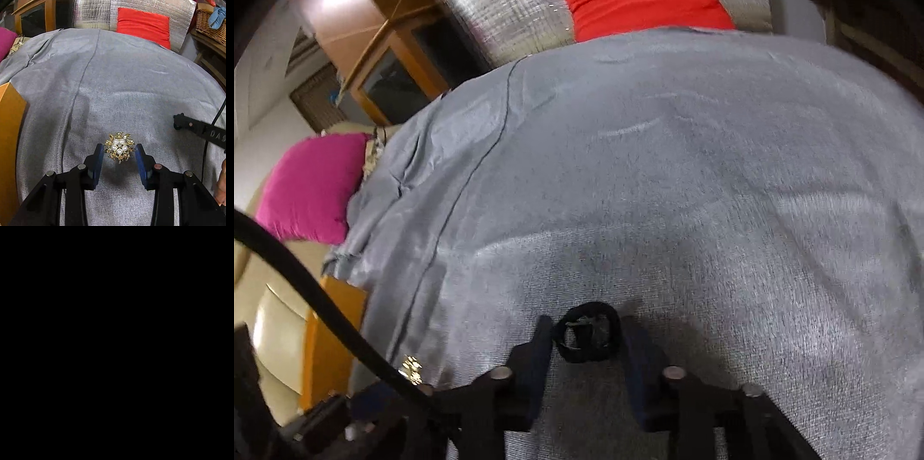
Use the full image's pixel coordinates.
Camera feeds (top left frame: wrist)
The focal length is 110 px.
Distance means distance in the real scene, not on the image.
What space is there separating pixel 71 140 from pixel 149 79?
0.226 meters

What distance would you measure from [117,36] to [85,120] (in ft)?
1.666

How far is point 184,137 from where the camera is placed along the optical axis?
0.506 feet

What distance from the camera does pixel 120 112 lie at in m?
0.185

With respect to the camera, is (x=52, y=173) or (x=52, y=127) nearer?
(x=52, y=173)

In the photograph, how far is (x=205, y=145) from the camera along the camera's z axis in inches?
5.59

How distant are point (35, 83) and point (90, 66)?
15.9 centimetres

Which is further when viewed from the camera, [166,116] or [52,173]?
[166,116]

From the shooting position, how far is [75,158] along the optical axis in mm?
126

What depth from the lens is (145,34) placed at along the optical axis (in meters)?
0.544

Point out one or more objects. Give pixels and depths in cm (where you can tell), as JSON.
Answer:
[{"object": "wicker basket", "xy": [219, 29]}, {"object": "grey cloth", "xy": [118, 86], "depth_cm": 22.6}, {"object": "red cushion", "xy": [142, 24]}]

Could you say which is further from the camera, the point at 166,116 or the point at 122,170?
the point at 166,116

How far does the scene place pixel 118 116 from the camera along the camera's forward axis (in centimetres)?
18.0

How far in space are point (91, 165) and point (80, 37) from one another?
50.2 centimetres

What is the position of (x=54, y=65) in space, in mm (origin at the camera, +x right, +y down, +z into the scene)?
(-183, -148, 272)

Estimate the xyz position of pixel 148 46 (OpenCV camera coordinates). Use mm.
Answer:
(185, -363, 471)

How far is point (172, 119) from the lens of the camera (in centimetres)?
17.7

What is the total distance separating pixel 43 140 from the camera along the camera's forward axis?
133mm
